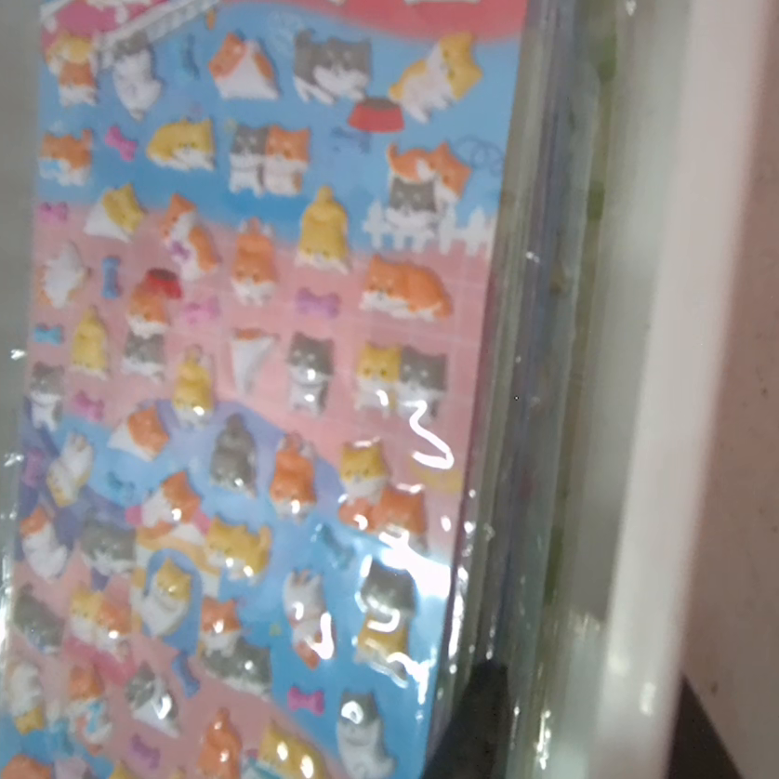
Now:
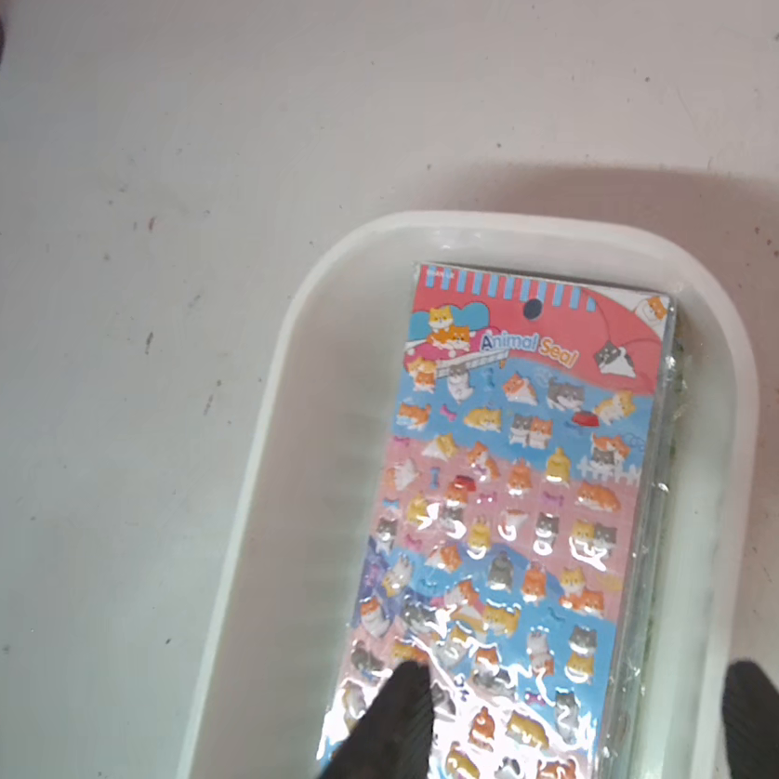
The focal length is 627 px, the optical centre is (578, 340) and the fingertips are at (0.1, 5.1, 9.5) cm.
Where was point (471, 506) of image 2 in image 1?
[174, 328]
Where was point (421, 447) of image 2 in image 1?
[83, 218]
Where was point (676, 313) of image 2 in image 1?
out of view
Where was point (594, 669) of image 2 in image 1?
[410, 652]
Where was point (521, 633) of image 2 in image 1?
[273, 576]
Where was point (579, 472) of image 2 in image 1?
[367, 238]
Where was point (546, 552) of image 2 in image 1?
[311, 414]
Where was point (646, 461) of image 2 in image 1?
[507, 199]
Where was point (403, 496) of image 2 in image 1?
[66, 319]
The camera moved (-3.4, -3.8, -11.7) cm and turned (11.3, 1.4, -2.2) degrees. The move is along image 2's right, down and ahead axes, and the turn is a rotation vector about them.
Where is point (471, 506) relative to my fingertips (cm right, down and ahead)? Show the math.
Same point in image 1: (174, 328)
Lens distortion: small
Corrected for the turn = (174, 328) rotated by (-11.3, -1.4, 2.2) degrees = (145, 437)
Shift in x = 145 − 471 = -326 px
Pixels from centre = 145 − 578 = -433 px
Depth = (focal length × move right − pixels from centre × move ahead) ÷ shift = (627 × (-3.4) − (-433) × (-11.7)) ÷ (-326) = (-2131.8 − 5066.1) ÷ (-326) = -7197.9 ÷ (-326) = 22.1 cm
Right of the camera ≈ -3.8 cm
Down from the camera ≈ 5.4 cm
Offset = (right, down, depth) − fingertips = (-3.8, 5.4, 22.1) − (0.1, 5.1, 9.5) = (-3.9, 0.3, 12.6) cm
Between the fingers? no
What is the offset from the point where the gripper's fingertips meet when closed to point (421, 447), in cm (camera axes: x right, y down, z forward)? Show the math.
Same point in image 1: (83, 218)
Lens distortion: small
Corrected for the turn = (83, 218) rotated by (-11.3, -1.4, 2.2) degrees = (71, 323)
Shift in x = 71 − 421 = -350 px
Pixels from centre = 71 − 578 = -507 px
Depth = (focal length × move right − pixels from centre × move ahead) ÷ shift = (627 × (-3.4) − (-507) × (-11.7)) ÷ (-350) = (-2131.8 − 5931.9) ÷ (-350) = -8063.7 ÷ (-350) = 23.0 cm
Right of the camera ≈ -5.8 cm
Down from the camera ≈ 3.7 cm
Offset = (right, down, depth) − fingertips = (-5.8, 3.7, 23.0) − (0.1, 5.1, 9.5) = (-5.9, -1.4, 13.5) cm
Between the fingers? no
